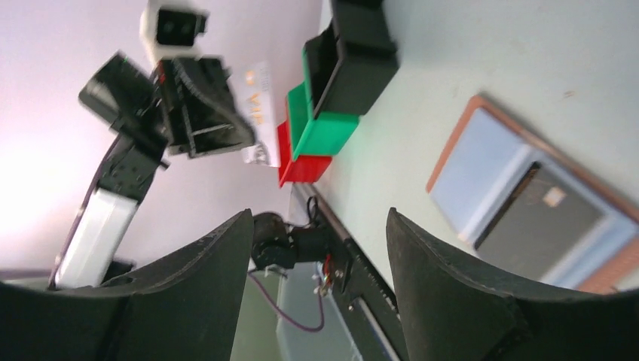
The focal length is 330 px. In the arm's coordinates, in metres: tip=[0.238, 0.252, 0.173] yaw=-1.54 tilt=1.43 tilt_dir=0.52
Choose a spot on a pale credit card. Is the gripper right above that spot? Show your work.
Pale credit card: at (249, 80)
Spot straight below the gripper: (558, 221)
Gap right in the image: about -0.125 m
Gap up in the image: about 0.125 m
Image right, in the arm's axes = (cos(yaw), sin(yaw)) = (cos(-1.54), sin(-1.54)) = (0.031, -1.000)
Image up, in the arm's axes = (-sin(yaw), cos(yaw)) = (1.000, 0.031)
Move = gap right * image right + gap up * image up = -0.125 * (0.031, -1.000) + 0.125 * (1.000, 0.031) = (0.121, 0.129) m
New position = tip + move = (0.238, 0.252) + (0.121, 0.129) = (0.359, 0.381) m
Length of the move = sqrt(0.121^2 + 0.129^2) = 0.177 m
Lined up (within 0.02 m)? 0.177 >= 0.02, so no
